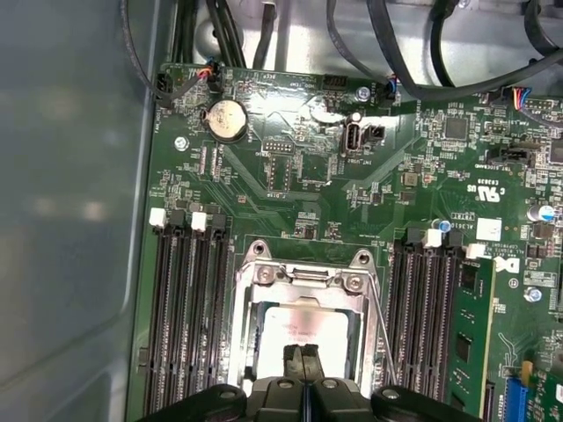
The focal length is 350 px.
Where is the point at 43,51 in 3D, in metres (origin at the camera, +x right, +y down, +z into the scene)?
(-0.073, -0.050, 0.106)

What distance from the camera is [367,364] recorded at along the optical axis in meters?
0.185

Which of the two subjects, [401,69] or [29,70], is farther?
[401,69]

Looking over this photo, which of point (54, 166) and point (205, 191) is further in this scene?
point (205, 191)

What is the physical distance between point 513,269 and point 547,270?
19 mm

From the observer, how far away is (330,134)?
7.44 inches

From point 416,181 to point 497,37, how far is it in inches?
4.10

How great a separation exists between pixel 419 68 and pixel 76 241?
0.653 ft

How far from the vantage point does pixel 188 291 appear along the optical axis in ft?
0.605

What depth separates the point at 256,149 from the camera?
189 mm

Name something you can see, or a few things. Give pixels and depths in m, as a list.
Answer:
- cpu (308,321): 0.179 m
- motherboard (290,176): 0.189 m

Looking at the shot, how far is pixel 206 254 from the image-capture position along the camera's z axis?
0.185 metres

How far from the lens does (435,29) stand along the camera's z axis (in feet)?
0.644

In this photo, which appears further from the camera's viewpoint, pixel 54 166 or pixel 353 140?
pixel 353 140

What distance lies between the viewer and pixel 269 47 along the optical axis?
205 mm

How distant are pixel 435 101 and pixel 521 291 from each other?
0.374ft

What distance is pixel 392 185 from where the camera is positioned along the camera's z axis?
18.9 cm

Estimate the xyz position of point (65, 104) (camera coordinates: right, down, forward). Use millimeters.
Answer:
(-74, -38, 118)
